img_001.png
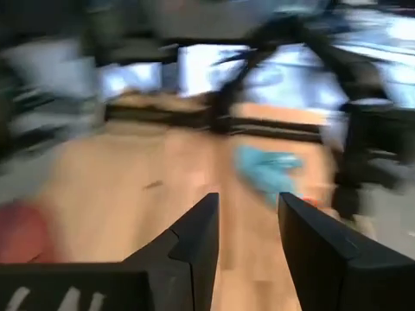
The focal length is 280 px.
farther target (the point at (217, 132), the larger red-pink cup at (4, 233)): The point at (217, 132)
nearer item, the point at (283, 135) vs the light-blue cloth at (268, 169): The light-blue cloth at (268, 169)
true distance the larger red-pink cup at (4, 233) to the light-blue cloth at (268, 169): 60 centimetres
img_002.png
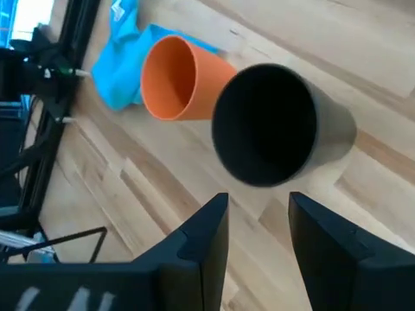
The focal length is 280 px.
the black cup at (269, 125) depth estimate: 23 centimetres
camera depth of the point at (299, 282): 29 centimetres
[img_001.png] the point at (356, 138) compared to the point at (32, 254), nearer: The point at (32, 254)
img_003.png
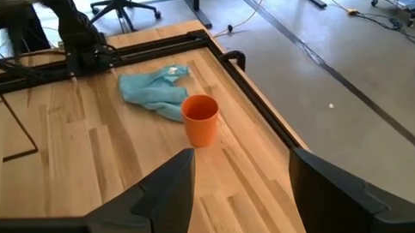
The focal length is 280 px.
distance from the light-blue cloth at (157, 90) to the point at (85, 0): 291 centimetres
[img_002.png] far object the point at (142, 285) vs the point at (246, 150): The point at (246, 150)
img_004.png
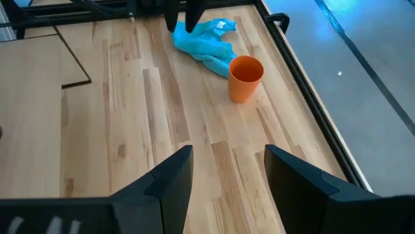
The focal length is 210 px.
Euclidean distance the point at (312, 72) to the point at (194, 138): 160 centimetres
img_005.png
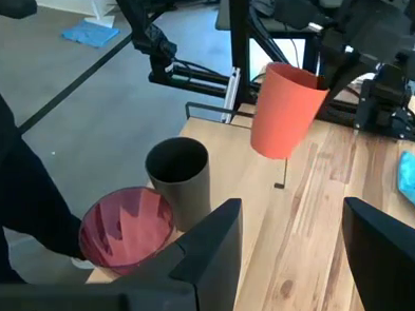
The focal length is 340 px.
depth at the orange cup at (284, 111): 38 centimetres
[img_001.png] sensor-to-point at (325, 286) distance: 6 centimetres
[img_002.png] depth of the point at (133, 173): 48 centimetres
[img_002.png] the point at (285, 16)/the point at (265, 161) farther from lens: The point at (285, 16)
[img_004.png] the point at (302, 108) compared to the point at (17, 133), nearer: The point at (17, 133)
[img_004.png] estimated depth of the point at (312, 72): 176 centimetres
